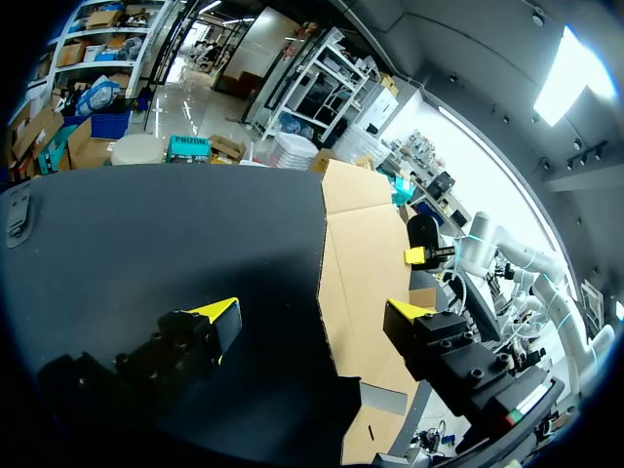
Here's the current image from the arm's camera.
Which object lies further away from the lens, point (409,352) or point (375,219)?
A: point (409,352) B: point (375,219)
B
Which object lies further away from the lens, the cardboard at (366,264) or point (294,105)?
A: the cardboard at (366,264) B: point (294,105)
B
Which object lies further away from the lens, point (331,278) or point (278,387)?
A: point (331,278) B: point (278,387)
B
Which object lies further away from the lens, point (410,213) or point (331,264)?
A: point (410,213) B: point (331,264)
A
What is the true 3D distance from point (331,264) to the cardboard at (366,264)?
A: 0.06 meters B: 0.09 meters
A
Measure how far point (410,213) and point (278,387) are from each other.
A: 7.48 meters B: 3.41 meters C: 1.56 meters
C
